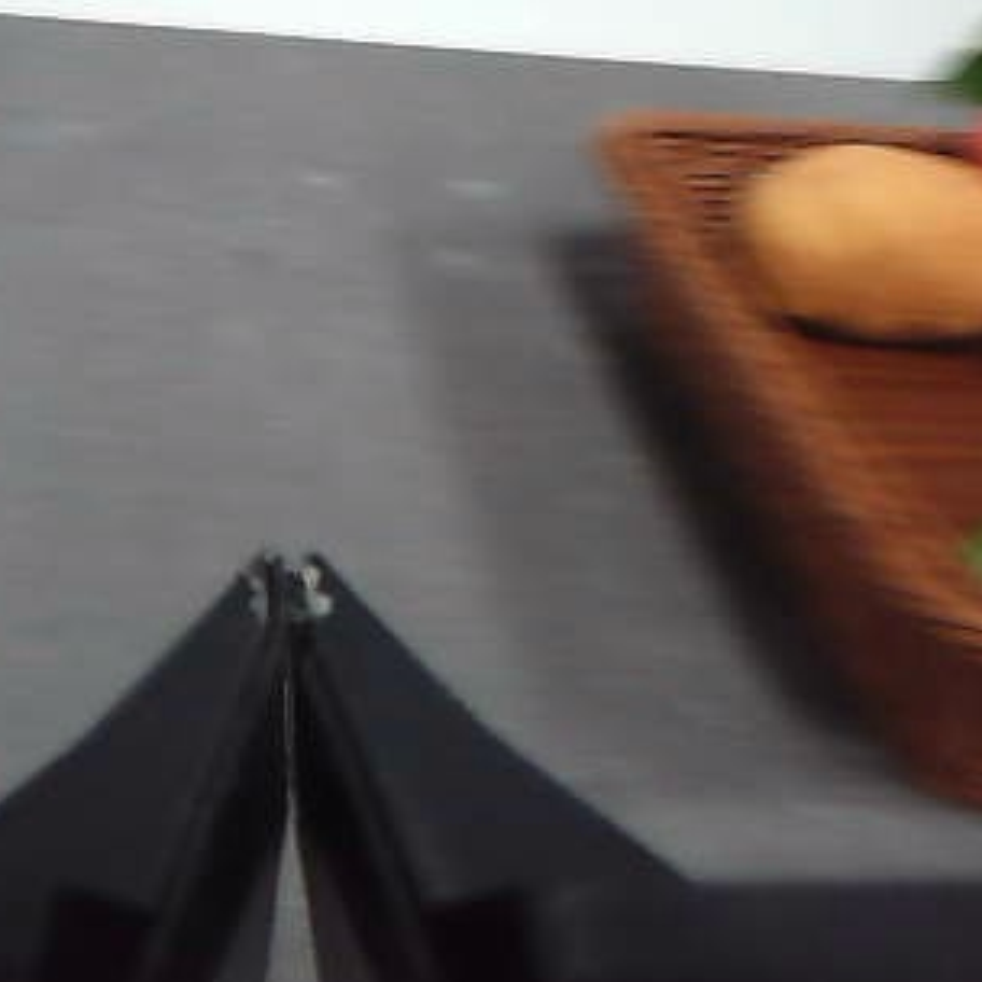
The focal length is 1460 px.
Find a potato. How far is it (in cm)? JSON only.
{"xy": [870, 240], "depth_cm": 45.7}
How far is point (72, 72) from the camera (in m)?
0.68
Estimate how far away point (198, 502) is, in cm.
38.7
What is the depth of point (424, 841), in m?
0.08
